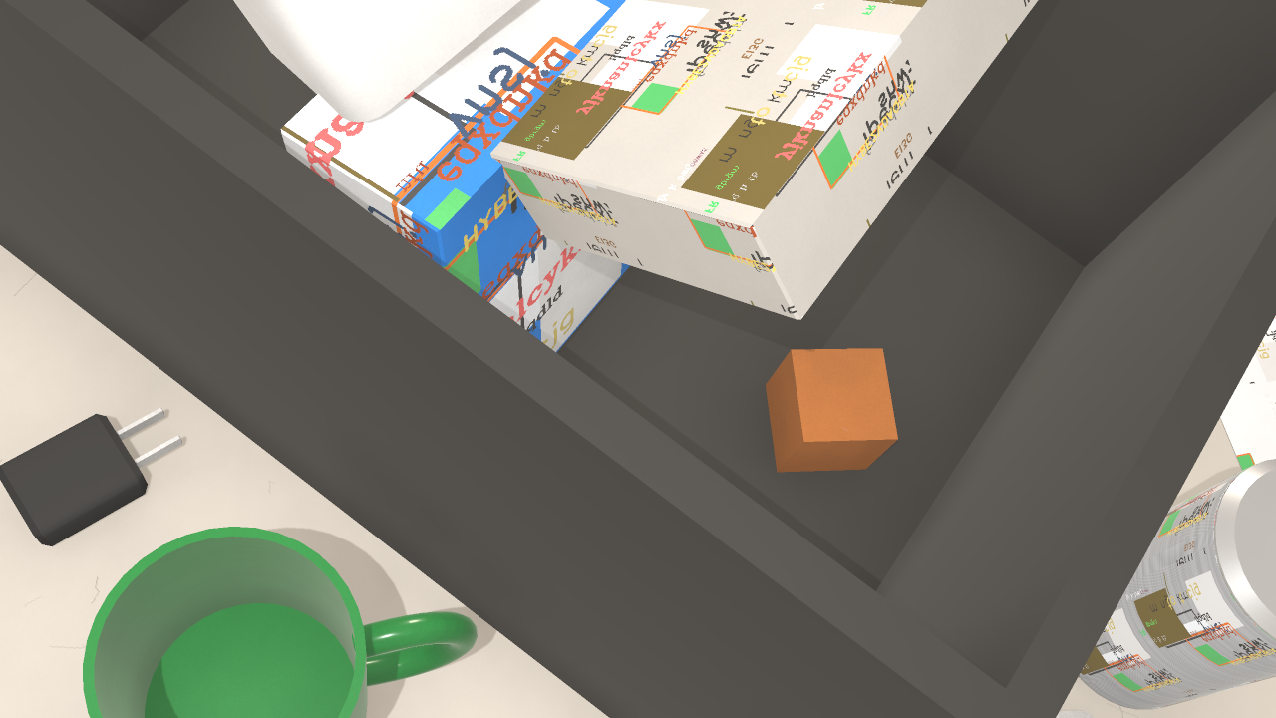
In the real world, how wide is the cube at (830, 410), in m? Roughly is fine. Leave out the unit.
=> 0.05
